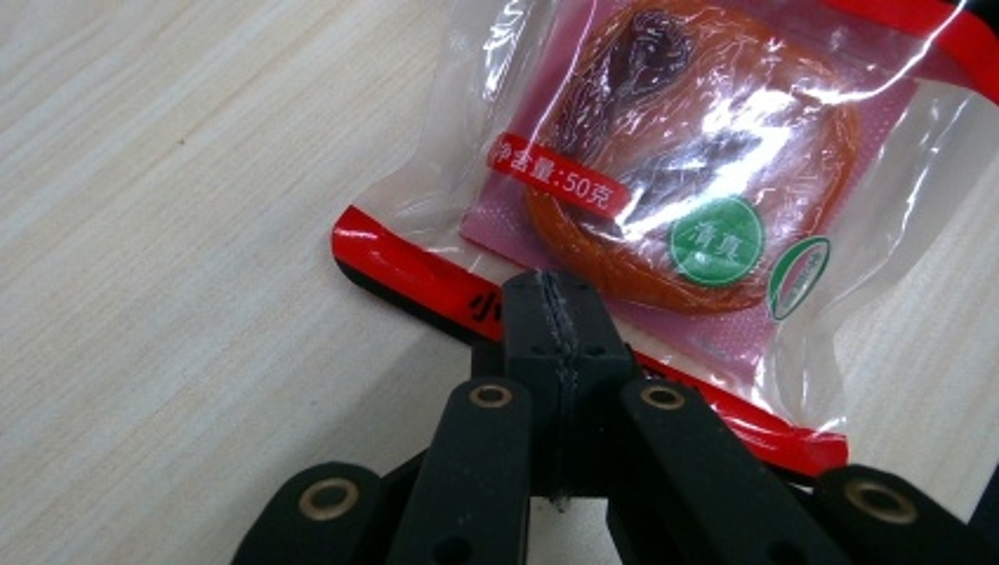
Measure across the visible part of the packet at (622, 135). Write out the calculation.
True span ≈ 13.1 cm
Edges: (441, 61), (916, 256)
Span in the image = √((916 − 441)² + (256 − 61)²) = 513 px
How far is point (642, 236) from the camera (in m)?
0.083
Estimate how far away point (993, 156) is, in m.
0.137
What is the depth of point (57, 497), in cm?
10.0
